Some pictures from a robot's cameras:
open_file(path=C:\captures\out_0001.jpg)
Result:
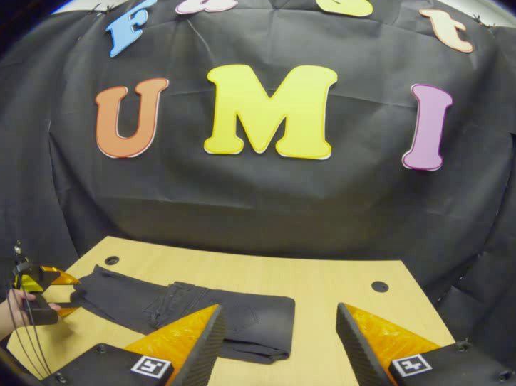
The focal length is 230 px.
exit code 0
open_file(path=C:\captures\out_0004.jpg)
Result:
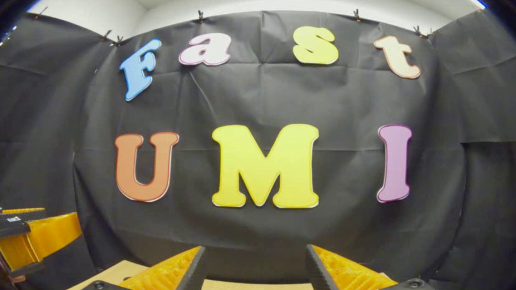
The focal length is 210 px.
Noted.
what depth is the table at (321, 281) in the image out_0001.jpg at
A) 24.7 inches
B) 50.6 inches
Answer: A) 24.7 inches
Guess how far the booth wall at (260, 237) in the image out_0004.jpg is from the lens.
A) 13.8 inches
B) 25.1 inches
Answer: B) 25.1 inches
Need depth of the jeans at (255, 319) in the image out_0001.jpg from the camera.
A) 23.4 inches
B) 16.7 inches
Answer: B) 16.7 inches
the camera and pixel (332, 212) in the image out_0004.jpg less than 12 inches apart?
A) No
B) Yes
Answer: A) No
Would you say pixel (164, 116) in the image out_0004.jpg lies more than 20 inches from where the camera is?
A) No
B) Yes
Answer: B) Yes
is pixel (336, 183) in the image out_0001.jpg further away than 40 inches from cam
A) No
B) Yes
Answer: A) No
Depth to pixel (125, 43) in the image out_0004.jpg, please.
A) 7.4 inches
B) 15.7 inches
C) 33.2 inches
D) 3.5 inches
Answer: C) 33.2 inches
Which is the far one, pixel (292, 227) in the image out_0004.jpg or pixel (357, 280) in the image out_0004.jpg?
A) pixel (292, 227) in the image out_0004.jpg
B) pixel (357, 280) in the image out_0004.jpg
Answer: A) pixel (292, 227) in the image out_0004.jpg
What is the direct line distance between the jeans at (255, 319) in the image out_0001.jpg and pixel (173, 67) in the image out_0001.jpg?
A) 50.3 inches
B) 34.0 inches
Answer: B) 34.0 inches
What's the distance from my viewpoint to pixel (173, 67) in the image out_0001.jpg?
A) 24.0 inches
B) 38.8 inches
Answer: A) 24.0 inches
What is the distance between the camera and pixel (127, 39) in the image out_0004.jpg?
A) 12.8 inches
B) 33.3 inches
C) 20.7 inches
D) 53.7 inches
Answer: B) 33.3 inches
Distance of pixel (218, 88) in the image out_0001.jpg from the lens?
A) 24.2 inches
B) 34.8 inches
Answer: A) 24.2 inches
